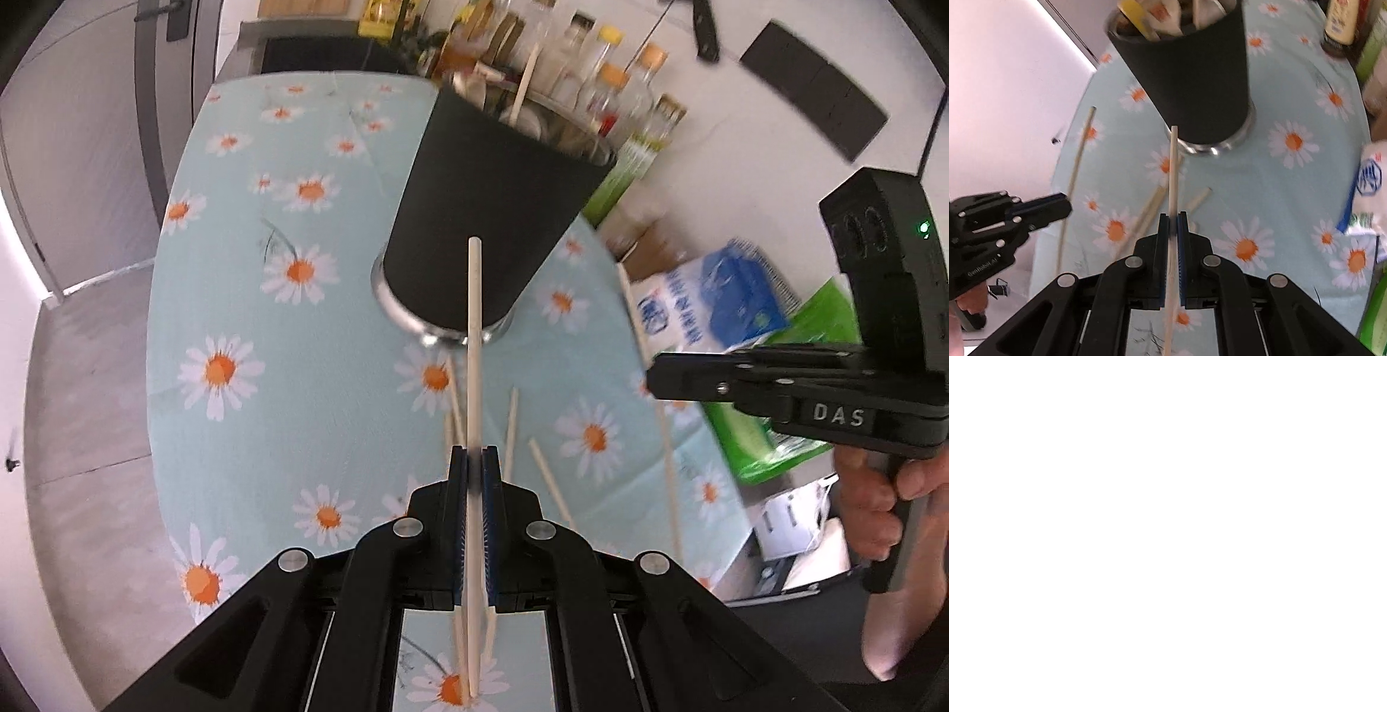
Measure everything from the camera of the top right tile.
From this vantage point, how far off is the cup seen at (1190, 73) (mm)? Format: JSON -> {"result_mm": 135}
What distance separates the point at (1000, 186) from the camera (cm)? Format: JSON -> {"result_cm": 111.2}
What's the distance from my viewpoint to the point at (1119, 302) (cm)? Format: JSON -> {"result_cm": 6.0}
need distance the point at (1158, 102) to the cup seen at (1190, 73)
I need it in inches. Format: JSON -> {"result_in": 2.2}
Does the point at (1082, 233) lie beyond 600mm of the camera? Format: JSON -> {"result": false}
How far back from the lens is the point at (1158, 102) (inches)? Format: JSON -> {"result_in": 7.3}
